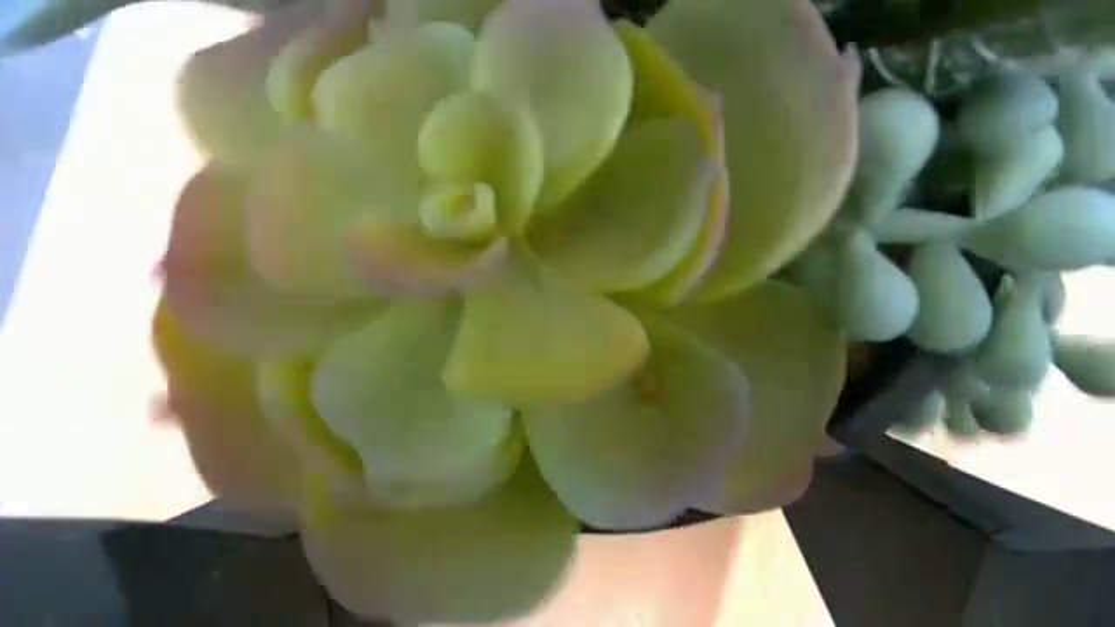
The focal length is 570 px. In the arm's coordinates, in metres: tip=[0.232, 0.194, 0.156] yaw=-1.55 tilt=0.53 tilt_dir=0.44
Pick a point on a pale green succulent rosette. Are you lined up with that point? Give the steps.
Pale green succulent rosette: pixel (506, 298)
Where the gripper would land: (614, 417)
Offset right in the picture: about -0.004 m
Offset up in the picture: about 0.015 m
Picture right, in the arm's axes = (cos(yaw), sin(yaw)) = (cos(-1.55), sin(-1.55)) = (0.021, -1.000)
Picture up, in the arm's axes = (-sin(yaw), cos(yaw)) = (1.000, 0.021)
Move = offset right * picture right + offset up * picture up = -0.004 * (0.021, -1.000) + 0.015 * (1.000, 0.021) = (0.015, 0.004) m
Goal = tip + move = (0.232, 0.194) + (0.015, 0.004) = (0.247, 0.198) m
Distance to move = sqrt(0.015^2 + 0.004^2) = 0.016 m
Lined up (within 0.02 m)? 0.016 < 0.02, so yes
